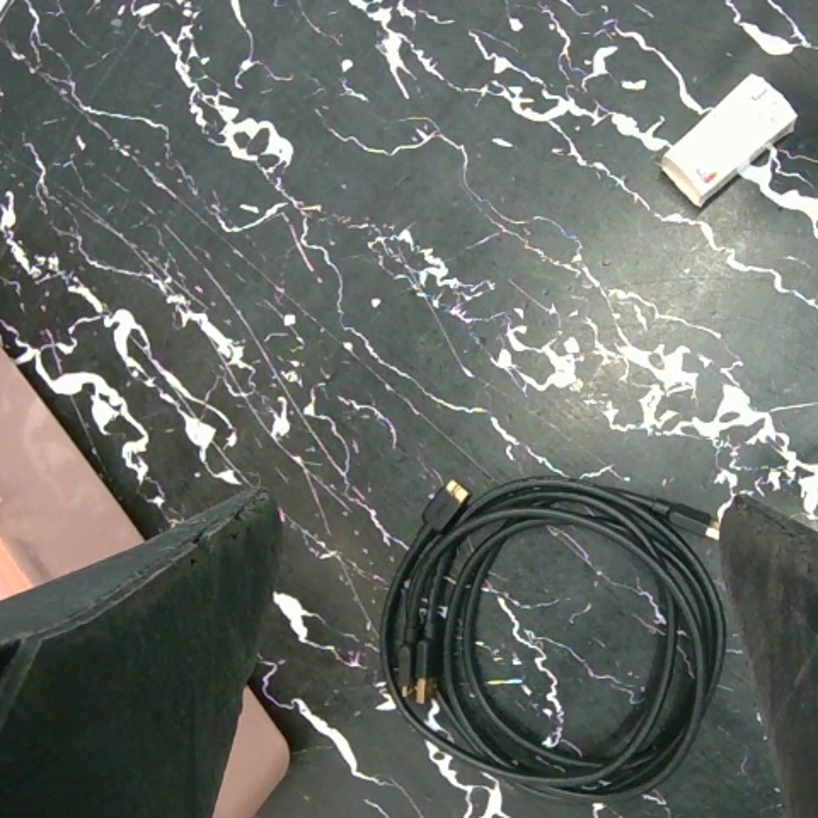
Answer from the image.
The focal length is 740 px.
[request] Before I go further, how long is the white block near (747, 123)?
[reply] About 5.8 centimetres
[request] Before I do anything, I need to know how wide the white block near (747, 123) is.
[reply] About 2.9 centimetres
